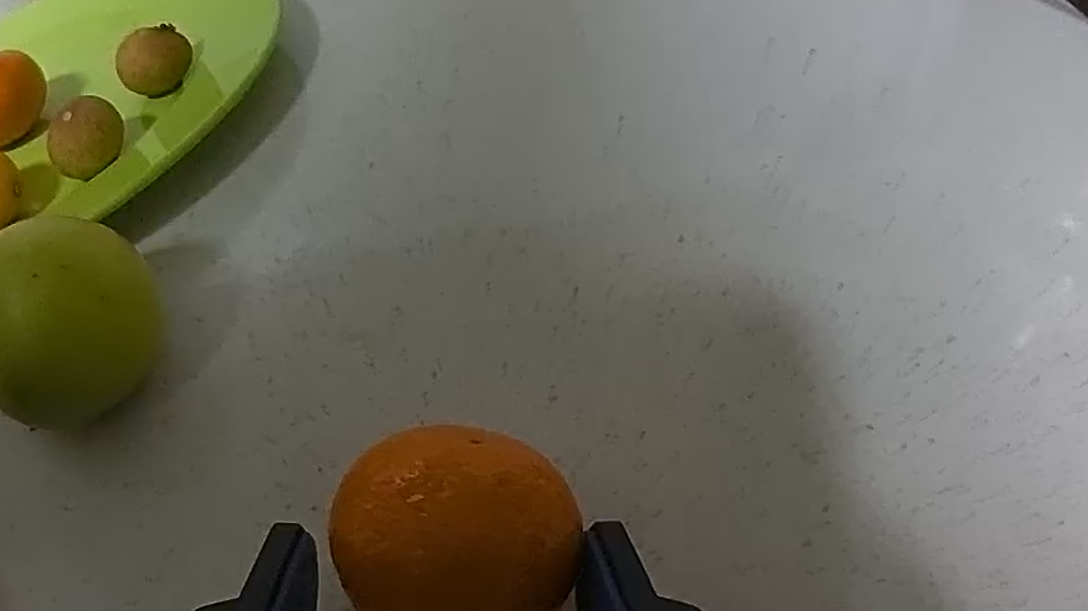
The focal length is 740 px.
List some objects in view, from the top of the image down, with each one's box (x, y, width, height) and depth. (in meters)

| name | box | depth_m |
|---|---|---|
| brown kiwi | [116, 24, 77, 74] | 0.227 |
| brown kiwi | [46, 94, 79, 87] | 0.201 |

